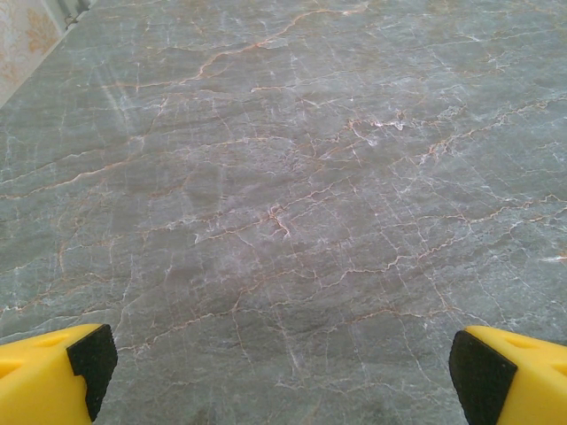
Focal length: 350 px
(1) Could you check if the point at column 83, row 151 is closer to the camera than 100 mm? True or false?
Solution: false
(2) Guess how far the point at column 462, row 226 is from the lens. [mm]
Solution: approx. 184 mm
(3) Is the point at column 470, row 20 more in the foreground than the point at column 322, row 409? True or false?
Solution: false
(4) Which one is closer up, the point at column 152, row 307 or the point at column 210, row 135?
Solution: the point at column 152, row 307
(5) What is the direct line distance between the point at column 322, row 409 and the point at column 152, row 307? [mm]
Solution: approx. 89 mm
